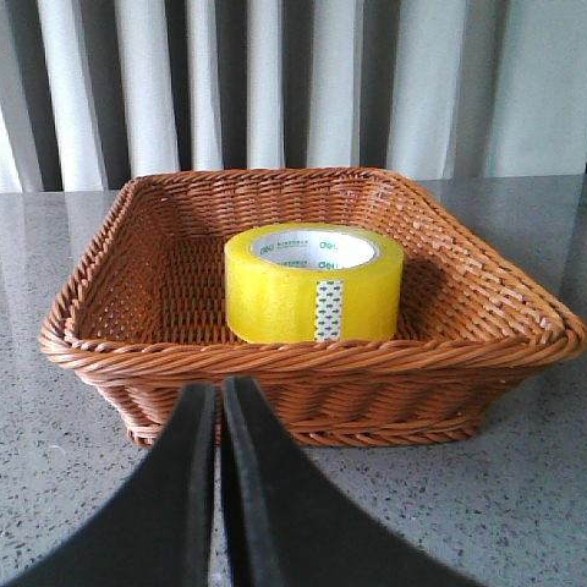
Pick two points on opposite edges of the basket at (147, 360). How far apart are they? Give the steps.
Real span ~ 24.1 cm
Edge pixels: (53, 306), (563, 306)
Span in pixels = 563 - 53 = 510 px
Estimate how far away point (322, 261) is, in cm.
41.8
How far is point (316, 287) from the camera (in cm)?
32.8
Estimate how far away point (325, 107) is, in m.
0.752
